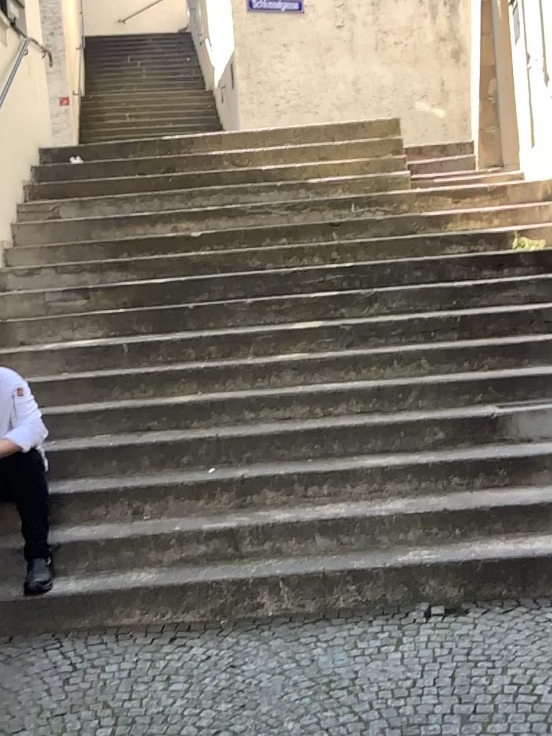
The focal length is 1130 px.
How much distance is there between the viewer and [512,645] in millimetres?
4128

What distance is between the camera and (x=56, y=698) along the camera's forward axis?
404cm

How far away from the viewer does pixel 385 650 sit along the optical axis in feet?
13.9

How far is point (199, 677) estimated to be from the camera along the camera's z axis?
413cm

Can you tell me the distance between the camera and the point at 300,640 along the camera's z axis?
4.42m
